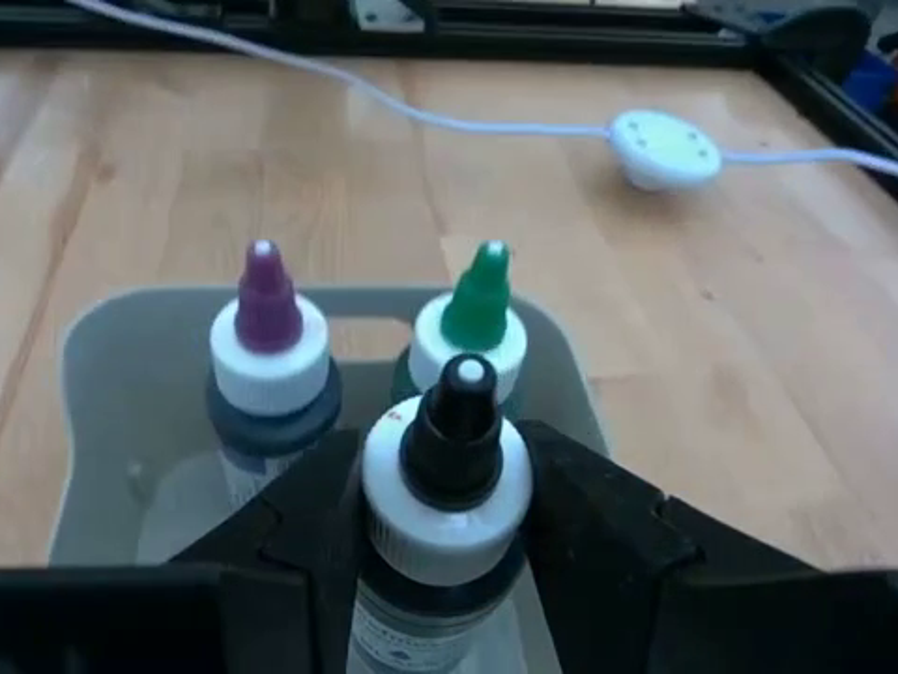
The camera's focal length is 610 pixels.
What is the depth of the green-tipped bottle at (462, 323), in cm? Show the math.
Physical size ≈ 2.5 cm
Opposite edges: (418, 317), (523, 333)
Size in pixels = √((523 - 418)² + (333 - 317)²) = 106 px
Distance from the camera = focal length · physical size / size in pixels = 610 · 2.5 / 106 = 14.4 cm
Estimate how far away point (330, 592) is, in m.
0.07
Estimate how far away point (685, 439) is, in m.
0.25
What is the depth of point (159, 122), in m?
0.38
